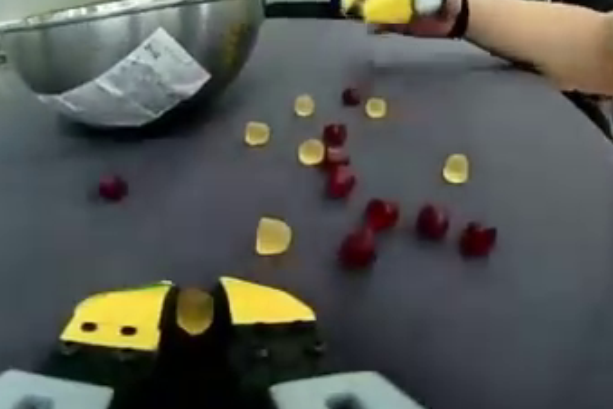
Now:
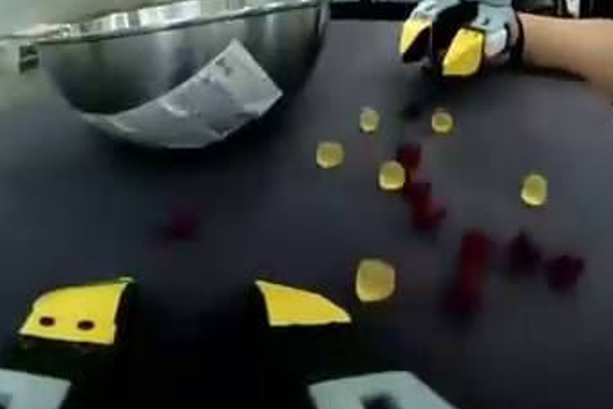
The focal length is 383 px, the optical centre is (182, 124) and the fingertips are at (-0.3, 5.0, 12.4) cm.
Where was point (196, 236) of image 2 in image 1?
[124, 205]
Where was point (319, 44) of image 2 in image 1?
[251, 31]
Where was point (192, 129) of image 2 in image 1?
[129, 108]
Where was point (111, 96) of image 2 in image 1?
[58, 78]
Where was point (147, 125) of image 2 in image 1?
[89, 104]
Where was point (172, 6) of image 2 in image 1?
[129, 0]
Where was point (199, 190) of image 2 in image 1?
[135, 165]
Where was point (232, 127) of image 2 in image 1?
[165, 107]
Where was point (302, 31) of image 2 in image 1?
[233, 18]
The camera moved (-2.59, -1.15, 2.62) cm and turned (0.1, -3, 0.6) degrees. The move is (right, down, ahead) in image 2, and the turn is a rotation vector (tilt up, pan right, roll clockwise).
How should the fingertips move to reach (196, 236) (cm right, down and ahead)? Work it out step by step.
Same point in image 1: (124, 205)
Lens distortion: small
With the camera's turn undone = (124, 205) rotated by (-0.1, 3, -0.6) degrees = (145, 206)
Shift in x = 145 - 196 = -51 px
Pixels from centre = 145 - 182 = -37 px
Depth = (focal length * move right - pixels from centre * move ahead) / shift = (383 * (-2.59) - (-37) * 2.62) / (-51) = (-991.97 - (-96.94)) / (-51) = -895.03 / (-51) = 17.5 cm
Right of the camera ~ 0.7 cm
Down from the camera ~ 5.3 cm
Offset = (right, down, depth) - fingertips = (0.7, 5.3, 17.5) - (-0.3, 5.0, 12.4) = (1.0, 0.3, 5.1) cm
Between the fingers? no
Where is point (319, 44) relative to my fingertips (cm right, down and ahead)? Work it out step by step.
Same point in image 1: (251, 31)
Lens distortion: too large to triangulate
Depth ~ 21.5 cm
Right of the camera ~ 8.2 cm
Down from the camera ~ -4.8 cm
Offset = (right, down, depth) - fingertips = (8.2, -4.8, 21.5) - (-0.3, 5.0, 12.4) = (8.5, -9.8, 9.1) cm
Between the fingers? no
